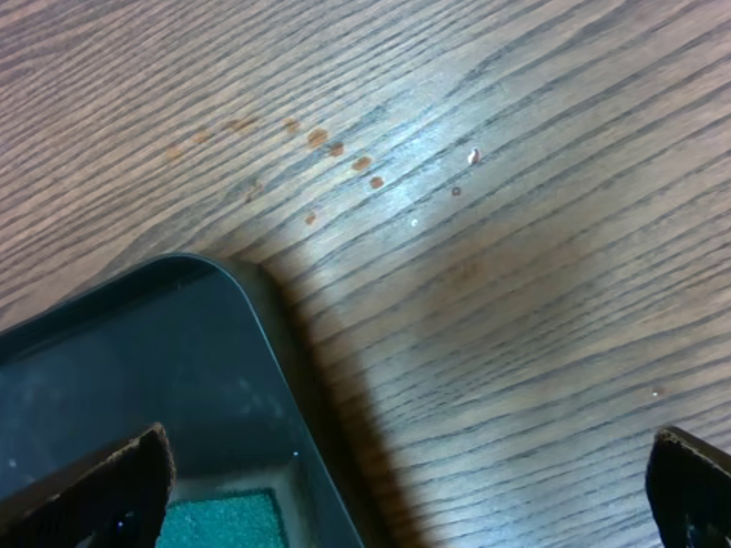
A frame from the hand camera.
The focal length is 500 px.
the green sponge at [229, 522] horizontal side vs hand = left
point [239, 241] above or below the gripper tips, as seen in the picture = above
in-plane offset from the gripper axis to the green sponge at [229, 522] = left 0.066 meters and down 0.091 meters
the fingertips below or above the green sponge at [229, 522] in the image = above
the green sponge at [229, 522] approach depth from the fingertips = 0.056 meters
